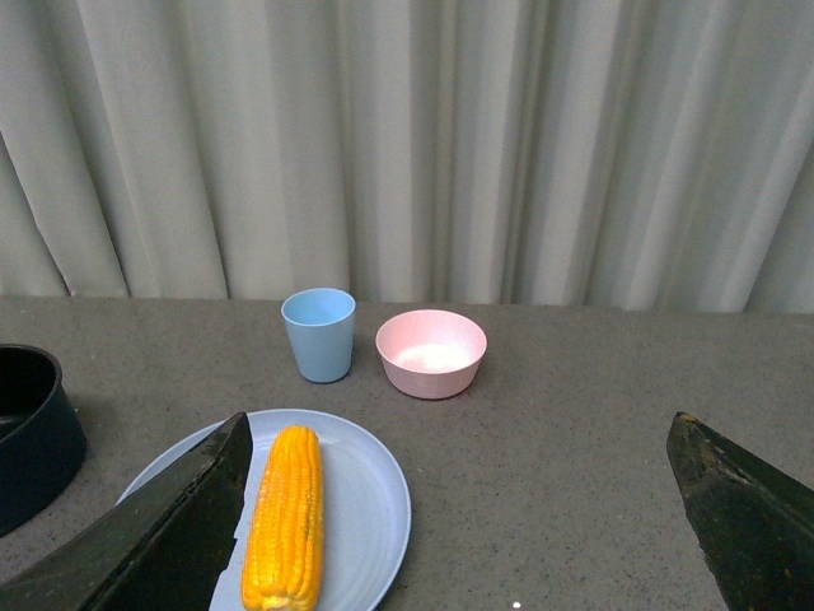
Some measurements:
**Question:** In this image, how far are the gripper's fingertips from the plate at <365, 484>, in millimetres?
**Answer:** 348 millimetres

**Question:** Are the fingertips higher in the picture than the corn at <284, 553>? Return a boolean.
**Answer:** true

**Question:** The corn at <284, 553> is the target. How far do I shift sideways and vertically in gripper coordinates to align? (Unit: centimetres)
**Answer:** left 8.8 centimetres / down 22.8 centimetres

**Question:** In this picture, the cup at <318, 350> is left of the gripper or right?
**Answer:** left

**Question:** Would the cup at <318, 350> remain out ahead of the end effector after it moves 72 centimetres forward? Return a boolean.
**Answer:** false

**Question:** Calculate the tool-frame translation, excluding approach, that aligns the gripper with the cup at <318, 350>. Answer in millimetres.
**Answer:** left 101 millimetres / down 227 millimetres

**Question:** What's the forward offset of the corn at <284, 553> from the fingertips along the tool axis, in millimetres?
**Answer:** 127 millimetres

